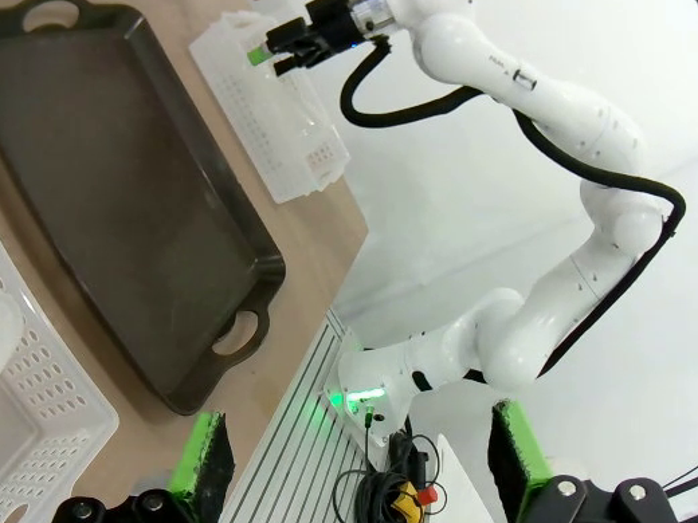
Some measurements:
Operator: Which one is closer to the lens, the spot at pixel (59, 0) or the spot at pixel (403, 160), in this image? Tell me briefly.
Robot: The spot at pixel (59, 0), by the look of it.
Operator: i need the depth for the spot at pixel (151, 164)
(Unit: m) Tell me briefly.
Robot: That's 0.472 metres.
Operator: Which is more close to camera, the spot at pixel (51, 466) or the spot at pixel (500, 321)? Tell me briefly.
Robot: Pretty sure it's the spot at pixel (51, 466).
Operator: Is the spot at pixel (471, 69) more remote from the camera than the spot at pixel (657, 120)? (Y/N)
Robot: N
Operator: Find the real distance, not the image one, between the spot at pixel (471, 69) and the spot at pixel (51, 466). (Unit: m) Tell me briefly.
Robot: Roughly 0.601 metres.
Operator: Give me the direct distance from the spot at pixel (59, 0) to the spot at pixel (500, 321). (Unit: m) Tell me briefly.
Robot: Straight line: 0.892 metres.
